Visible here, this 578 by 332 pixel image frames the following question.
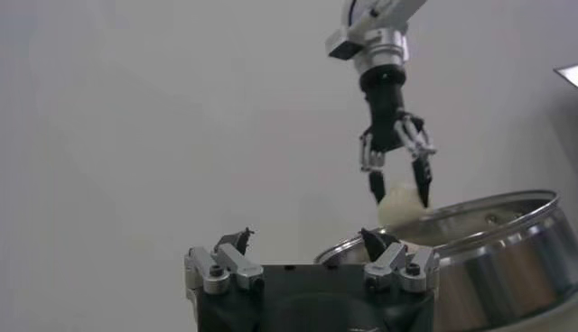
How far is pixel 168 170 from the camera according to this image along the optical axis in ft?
2.07

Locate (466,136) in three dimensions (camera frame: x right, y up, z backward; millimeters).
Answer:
(467, 81, -784)

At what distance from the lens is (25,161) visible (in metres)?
0.58

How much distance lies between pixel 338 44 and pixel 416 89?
0.47 metres

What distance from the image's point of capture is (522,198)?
1.278 ft

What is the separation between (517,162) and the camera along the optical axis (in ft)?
2.62

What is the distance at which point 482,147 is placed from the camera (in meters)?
0.79

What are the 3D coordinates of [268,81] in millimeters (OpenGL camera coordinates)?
(-52, 204, -708)

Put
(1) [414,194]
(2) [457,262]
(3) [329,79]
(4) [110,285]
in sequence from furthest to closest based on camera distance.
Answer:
(3) [329,79] → (4) [110,285] → (1) [414,194] → (2) [457,262]

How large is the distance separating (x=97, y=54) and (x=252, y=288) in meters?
0.70

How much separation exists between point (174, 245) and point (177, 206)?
0.267ft

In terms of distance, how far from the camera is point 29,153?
585mm

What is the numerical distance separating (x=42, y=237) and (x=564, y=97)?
1365 millimetres

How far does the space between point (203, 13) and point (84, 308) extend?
677mm

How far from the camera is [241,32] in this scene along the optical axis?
713 millimetres

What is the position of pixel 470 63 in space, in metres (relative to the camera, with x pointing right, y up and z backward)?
(0.508, 0.292, -0.829)

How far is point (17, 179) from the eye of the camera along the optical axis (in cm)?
57.5

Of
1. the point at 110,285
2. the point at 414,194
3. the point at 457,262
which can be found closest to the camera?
the point at 457,262

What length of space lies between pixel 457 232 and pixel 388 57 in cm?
28.6

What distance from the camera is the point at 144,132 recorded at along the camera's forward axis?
2.078 feet

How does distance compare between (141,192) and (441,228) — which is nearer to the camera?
(441,228)

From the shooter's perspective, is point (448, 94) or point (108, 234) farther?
point (448, 94)

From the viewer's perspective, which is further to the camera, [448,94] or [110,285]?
[448,94]
